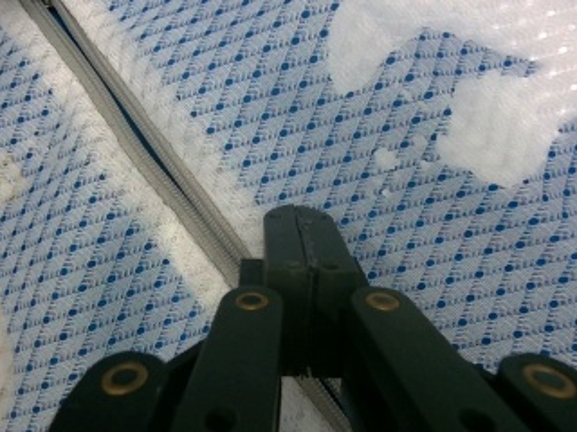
What is the depth value of the zipper at column 150, row 170, in cm? Return JSON. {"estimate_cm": 12.8}
is the spot at pixel column 103, row 197 further away than 20 cm from cam
Return JSON. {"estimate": false}
What's the straight distance from the spot at pixel column 471, row 306 over to the zipper at column 150, row 170, in cm? Return JSON. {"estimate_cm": 10.9}
Roughly how far is the spot at pixel column 572, row 247 from the spot at pixel column 282, row 119 in the actual scene, in cm? Return JSON. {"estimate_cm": 9.5}
What is the depth value of the spot at pixel column 471, row 306, in cm? Return JSON. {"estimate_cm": 12.0}
